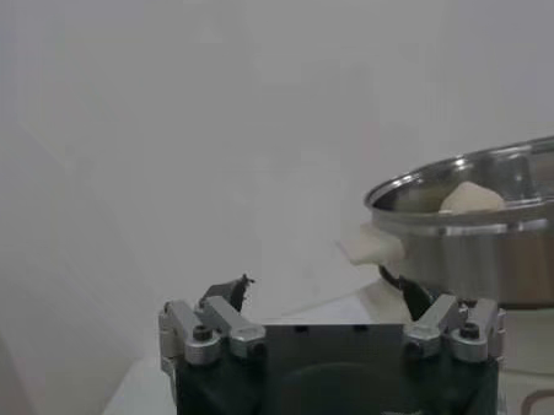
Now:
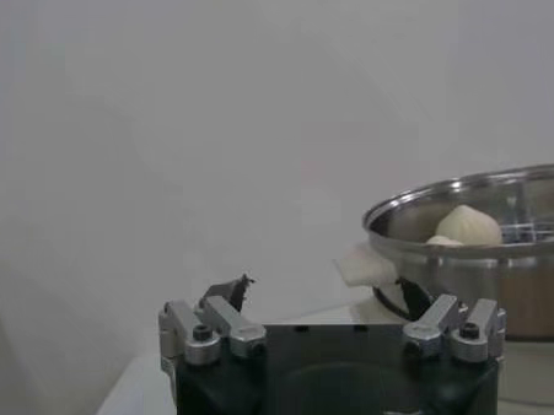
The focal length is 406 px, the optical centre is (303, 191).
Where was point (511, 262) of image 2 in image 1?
[521, 225]
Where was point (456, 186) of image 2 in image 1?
[459, 163]
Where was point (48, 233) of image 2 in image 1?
[42, 236]
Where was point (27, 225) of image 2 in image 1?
[20, 228]
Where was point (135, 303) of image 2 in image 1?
[135, 304]
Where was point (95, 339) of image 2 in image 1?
[95, 342]
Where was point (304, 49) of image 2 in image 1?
[295, 37]
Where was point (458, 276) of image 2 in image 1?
[467, 245]
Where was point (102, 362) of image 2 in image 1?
[103, 366]
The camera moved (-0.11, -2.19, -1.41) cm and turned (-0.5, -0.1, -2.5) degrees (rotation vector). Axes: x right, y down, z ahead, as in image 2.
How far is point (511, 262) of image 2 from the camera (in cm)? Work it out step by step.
In image 1: (521, 225)
Lens distortion: small
With the camera's turn undone = (521, 225) rotated by (0.5, 0.1, 2.5) degrees = (520, 231)
Shift in y = 231 - 262 = -31 px
Pixels from centre = 231 - 191 = 40 px
Depth = (focal length · move down - pixels from centre · move ahead) / shift = (406 · (-2.19) - 40 · (-1.41)) / (-31) = (-889.14 - (-56.4)) / (-31) = -832.74 / (-31) = 26.9 cm
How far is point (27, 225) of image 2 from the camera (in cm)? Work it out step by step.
In image 1: (20, 228)
Lens distortion: small
With the camera's turn undone = (20, 228) rotated by (0.5, 0.1, 2.5) degrees = (20, 212)
Shift in y = 212 - 225 = -13 px
Pixels from centre = 212 - 191 = 21 px
Depth = (focal length · move down - pixels from centre · move ahead) / shift = (406 · (-2.19) - 21 · (-1.41)) / (-13) = (-889.14 - (-29.61)) / (-13) = -859.53 / (-13) = 66.1 cm
